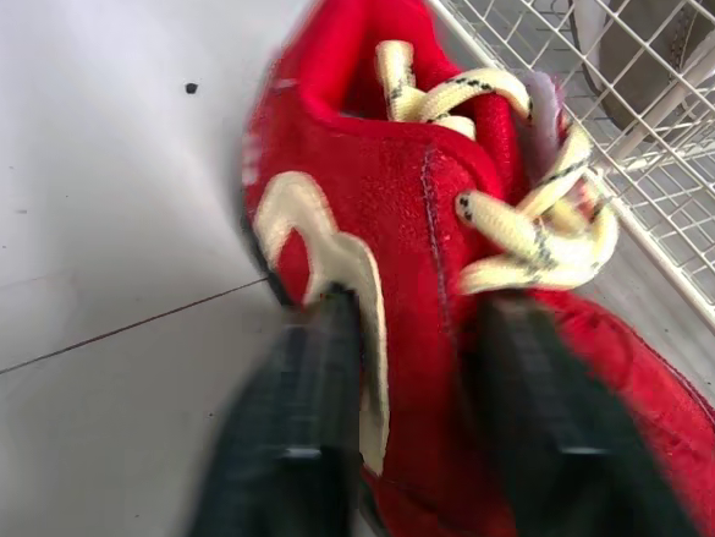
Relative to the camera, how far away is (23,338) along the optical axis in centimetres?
9.6

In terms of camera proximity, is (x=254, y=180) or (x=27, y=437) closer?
(x=27, y=437)

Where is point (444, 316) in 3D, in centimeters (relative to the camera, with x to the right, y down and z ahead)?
(1.5, 0.8, 8.1)

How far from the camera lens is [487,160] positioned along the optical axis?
8.6 cm

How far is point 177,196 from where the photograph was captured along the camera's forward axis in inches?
4.79

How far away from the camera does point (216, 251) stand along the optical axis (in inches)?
4.53

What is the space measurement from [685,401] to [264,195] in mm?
98

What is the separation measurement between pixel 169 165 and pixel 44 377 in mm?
60

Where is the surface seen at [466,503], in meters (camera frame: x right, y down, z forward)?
(0.018, 0.039, 0.079)

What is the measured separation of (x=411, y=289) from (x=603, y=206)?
3.9cm

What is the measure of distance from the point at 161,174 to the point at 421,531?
102mm

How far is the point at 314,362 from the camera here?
0.070 m

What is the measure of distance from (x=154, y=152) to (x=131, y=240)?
0.092ft

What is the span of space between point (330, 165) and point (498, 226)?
0.037 meters

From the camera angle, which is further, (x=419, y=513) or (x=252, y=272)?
(x=252, y=272)

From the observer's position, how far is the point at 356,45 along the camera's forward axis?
0.117 meters

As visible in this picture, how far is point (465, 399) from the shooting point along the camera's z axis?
0.080 meters

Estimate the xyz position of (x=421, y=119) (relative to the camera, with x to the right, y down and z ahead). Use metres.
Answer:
(0.013, -0.030, 0.098)

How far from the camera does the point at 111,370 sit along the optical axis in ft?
0.321

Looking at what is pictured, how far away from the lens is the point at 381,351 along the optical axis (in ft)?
0.279

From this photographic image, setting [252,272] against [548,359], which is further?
[252,272]
